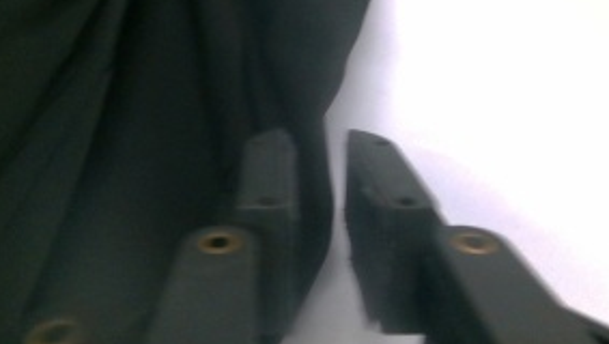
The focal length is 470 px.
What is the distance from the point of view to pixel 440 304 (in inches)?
2.71

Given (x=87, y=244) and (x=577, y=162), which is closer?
(x=87, y=244)

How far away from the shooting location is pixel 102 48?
0.459 ft

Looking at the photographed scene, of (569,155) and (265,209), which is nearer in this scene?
(265,209)

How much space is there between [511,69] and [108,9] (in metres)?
0.135

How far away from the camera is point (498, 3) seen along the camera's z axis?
6.63 inches

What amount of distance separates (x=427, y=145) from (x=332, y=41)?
0.043 metres

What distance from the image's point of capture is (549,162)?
0.148m

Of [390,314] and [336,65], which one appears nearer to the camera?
[390,314]

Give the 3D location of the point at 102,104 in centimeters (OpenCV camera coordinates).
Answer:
(-5.9, -2.0, 13.2)

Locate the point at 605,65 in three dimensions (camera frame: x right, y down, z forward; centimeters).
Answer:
(10.2, -3.6, 16.3)

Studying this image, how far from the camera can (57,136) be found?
126mm

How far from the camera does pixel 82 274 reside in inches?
4.35

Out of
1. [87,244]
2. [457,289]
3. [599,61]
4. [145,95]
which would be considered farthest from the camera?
[599,61]

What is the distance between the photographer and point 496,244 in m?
0.071

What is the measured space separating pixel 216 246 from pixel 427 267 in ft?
0.105

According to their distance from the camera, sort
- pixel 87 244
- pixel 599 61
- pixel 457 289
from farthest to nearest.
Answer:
pixel 599 61 → pixel 87 244 → pixel 457 289

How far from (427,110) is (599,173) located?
54 millimetres

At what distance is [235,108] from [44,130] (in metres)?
0.054

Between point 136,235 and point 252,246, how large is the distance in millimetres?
59

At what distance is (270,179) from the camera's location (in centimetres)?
8.3

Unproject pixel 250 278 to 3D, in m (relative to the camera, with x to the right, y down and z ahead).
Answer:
(-0.007, 0.014, 0.063)

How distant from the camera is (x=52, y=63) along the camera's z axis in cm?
13.5
